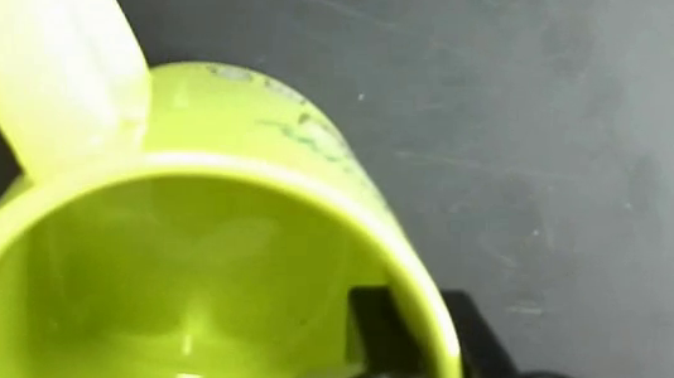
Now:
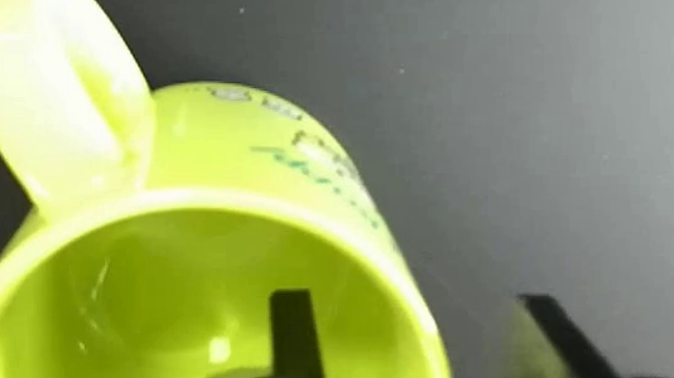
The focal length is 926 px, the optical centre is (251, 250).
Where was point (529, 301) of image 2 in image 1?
moved
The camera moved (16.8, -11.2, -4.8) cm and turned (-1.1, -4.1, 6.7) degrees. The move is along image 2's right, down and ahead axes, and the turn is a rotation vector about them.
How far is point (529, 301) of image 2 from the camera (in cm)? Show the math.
In image 1: it moved, so can't triangulate
Depth ≈ 16.3 cm
